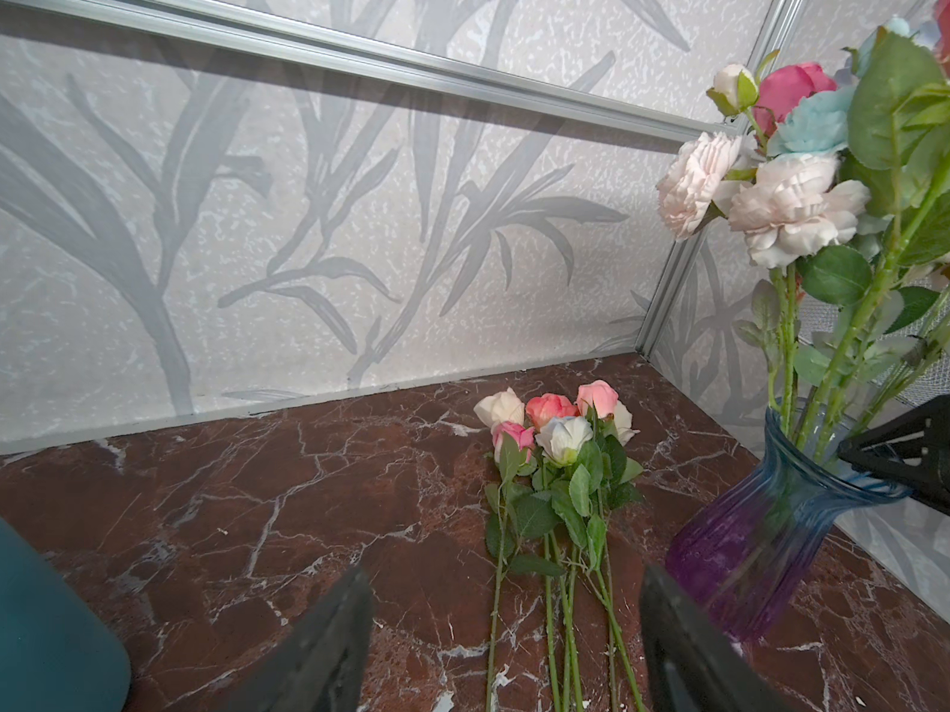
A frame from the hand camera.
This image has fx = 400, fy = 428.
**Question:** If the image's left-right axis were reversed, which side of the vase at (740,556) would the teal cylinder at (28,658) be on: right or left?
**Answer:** right

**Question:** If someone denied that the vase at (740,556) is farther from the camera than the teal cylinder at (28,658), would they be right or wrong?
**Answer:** wrong

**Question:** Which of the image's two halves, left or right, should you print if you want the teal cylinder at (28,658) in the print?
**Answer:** left

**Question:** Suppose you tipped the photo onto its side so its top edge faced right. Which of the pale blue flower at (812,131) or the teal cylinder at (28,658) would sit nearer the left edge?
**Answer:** the teal cylinder

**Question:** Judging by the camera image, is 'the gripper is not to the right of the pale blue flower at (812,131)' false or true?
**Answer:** true

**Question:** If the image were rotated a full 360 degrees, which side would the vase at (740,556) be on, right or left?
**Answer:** right

